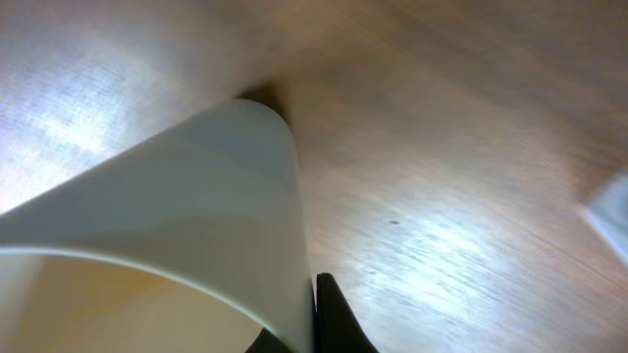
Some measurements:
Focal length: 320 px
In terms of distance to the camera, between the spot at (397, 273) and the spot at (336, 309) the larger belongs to the spot at (397, 273).
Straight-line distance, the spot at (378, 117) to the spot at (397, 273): 14.4 centimeters.
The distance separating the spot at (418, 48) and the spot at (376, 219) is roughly 12.7 centimeters.
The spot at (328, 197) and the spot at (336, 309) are 17.5 centimeters apart.
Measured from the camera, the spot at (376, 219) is 25.0 centimeters away.
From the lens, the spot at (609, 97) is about 19.0 centimeters away.
